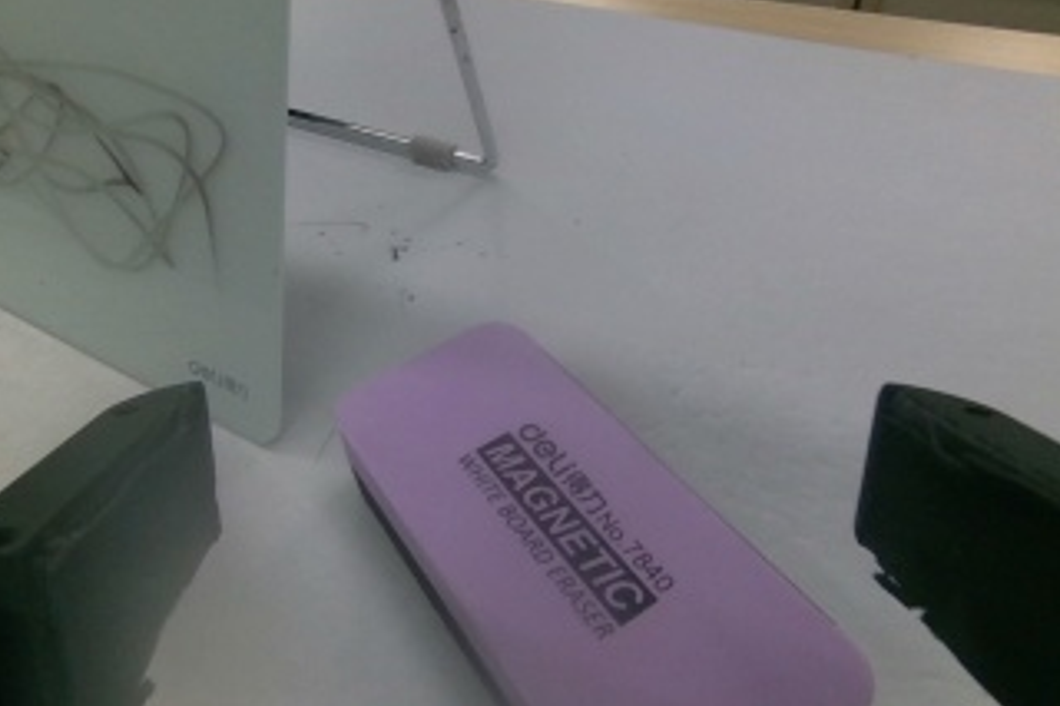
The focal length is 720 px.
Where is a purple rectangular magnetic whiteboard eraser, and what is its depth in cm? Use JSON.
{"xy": [657, 654], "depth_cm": 11.8}
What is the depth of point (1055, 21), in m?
1.110
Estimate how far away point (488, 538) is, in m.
0.136
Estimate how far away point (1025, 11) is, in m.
1.124
